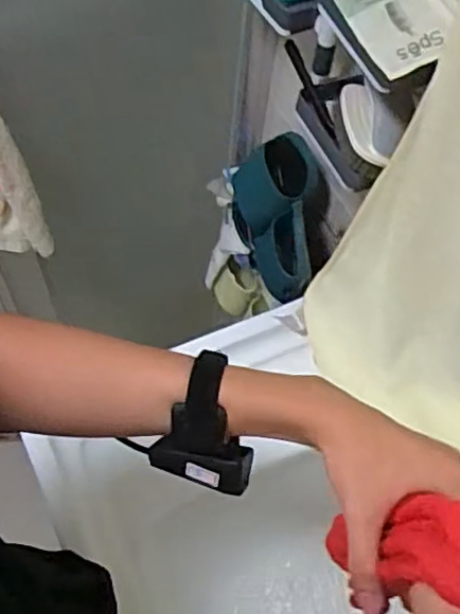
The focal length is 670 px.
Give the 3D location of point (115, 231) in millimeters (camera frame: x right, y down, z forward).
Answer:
(-221, -145, 1296)

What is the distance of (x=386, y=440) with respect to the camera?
41.4 centimetres

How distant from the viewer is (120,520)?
2.376 ft

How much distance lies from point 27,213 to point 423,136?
53.6 centimetres

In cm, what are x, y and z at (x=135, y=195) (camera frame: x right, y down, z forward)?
(-17.4, -20.4, 123.9)

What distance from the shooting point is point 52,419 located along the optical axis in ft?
1.431

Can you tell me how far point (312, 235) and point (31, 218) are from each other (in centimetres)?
38.8

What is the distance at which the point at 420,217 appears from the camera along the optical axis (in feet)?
2.132

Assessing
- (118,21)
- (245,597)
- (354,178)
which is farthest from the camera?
(118,21)

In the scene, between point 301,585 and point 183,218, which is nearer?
point 301,585

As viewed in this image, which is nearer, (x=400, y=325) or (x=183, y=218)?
(x=400, y=325)

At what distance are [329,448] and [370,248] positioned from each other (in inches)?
14.05

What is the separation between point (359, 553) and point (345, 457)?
5.5cm

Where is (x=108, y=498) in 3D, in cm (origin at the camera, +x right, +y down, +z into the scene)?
(-13.5, 21.3, 73.9)

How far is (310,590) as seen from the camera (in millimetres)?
812

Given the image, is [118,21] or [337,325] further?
[118,21]

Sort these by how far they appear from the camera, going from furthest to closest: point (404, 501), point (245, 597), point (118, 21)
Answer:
point (118, 21) → point (245, 597) → point (404, 501)

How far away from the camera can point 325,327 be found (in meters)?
0.814

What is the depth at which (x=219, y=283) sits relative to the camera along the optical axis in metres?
1.171

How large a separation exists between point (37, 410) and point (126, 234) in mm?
913

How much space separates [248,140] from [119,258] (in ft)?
1.428

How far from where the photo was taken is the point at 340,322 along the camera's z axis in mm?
797

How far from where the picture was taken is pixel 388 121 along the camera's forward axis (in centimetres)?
66.1
